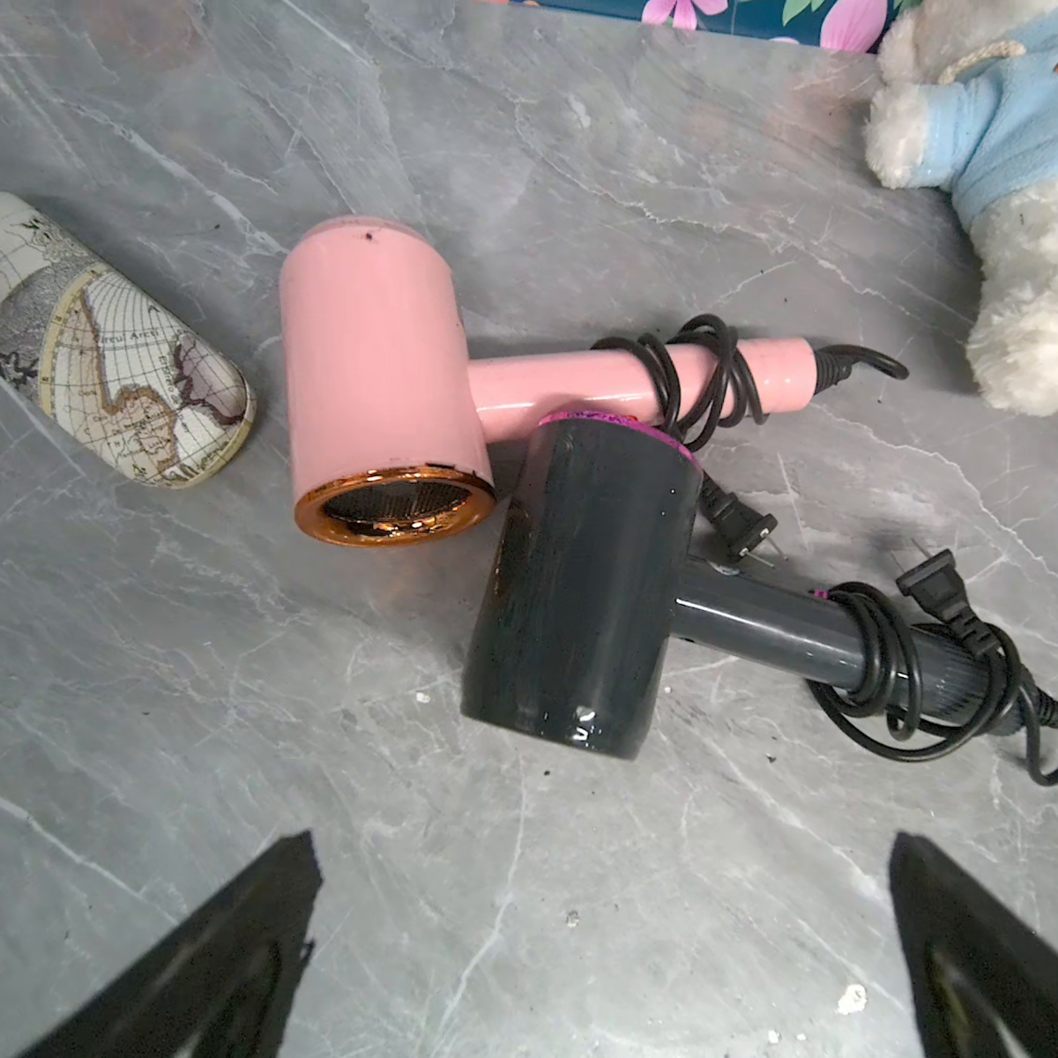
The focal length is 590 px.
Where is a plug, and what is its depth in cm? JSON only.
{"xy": [744, 526], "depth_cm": 27.7}
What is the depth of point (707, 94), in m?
0.38
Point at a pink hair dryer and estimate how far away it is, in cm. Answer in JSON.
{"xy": [398, 413], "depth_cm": 21.4}
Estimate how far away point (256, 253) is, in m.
0.30
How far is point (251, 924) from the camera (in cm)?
7.7
